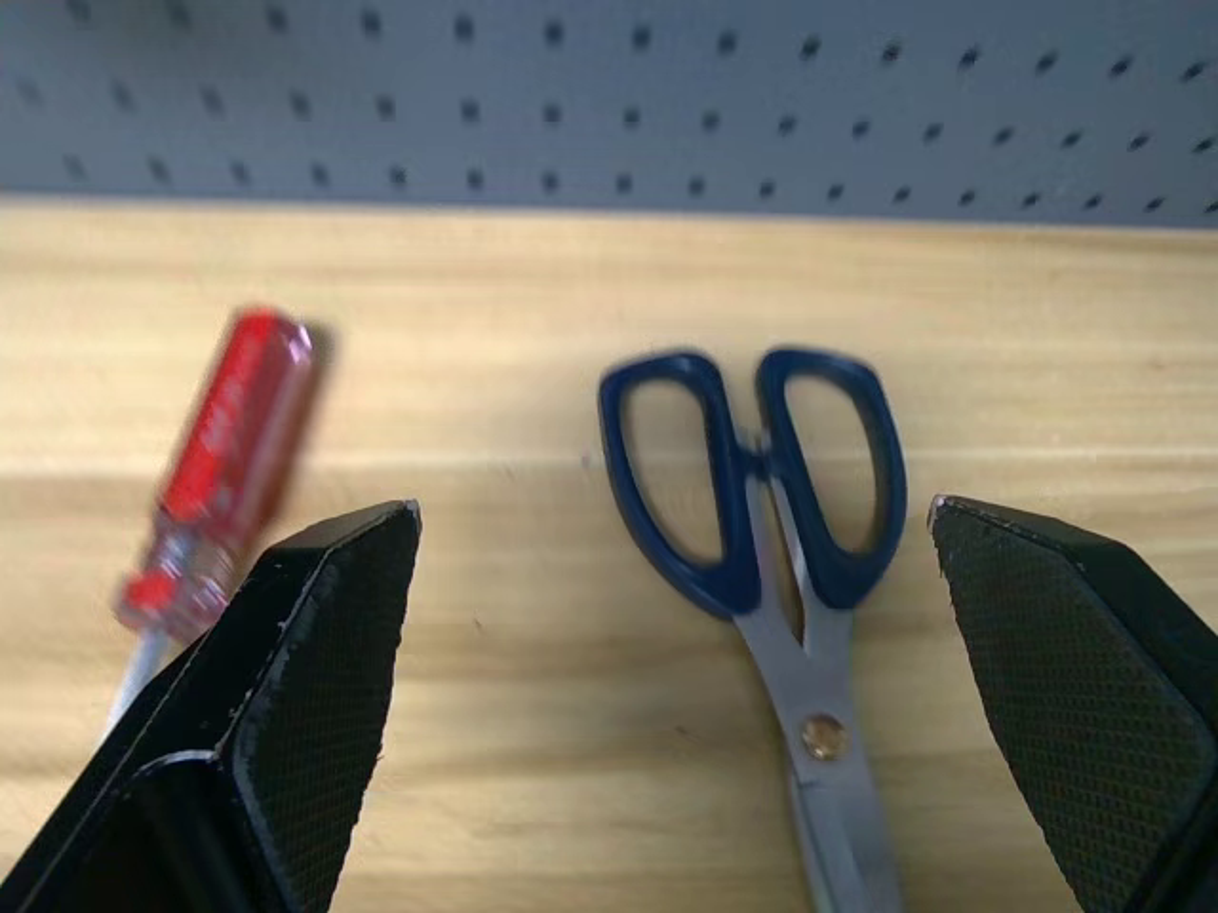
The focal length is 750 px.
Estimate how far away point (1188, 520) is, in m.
0.203
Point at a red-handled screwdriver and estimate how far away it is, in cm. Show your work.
Position in the image: (217, 466)
Endpoints: (158, 507), (249, 545)
Size in pixels = √((249 − 158)² + (545 − 507)²) = 99 px
Real size ≈ 2.2 cm
Distance from the camera = focal length × real size / size in pixels = 750 × 2.2 / 99 = 16.7 cm
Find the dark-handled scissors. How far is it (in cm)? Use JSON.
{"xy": [823, 695], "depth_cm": 16.4}
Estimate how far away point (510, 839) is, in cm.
14.8
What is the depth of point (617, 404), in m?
0.206
